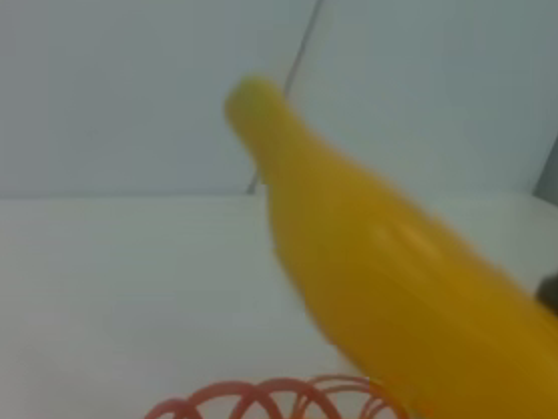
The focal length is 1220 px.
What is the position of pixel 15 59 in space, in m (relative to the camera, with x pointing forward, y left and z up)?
(0.541, 0.117, 0.067)

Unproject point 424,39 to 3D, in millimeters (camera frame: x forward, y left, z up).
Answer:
(758, -91, 107)

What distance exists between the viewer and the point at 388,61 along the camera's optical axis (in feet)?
2.439

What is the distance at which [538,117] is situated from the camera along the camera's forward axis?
0.923 metres

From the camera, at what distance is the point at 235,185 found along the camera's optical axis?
707mm

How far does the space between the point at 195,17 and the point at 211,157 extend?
0.099 m

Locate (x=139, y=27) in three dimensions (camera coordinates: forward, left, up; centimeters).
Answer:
(58.3, 6.7, 8.8)

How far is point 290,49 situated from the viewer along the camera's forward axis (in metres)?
0.670

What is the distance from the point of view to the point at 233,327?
0.534 m

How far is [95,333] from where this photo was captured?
0.482 m

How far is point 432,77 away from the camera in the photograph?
2.587 ft

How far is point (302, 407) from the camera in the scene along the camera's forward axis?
0.358 m

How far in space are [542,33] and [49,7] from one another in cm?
43.3

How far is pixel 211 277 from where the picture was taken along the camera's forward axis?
0.578m

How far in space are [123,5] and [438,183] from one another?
36.4 centimetres

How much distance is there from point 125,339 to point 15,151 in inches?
5.23
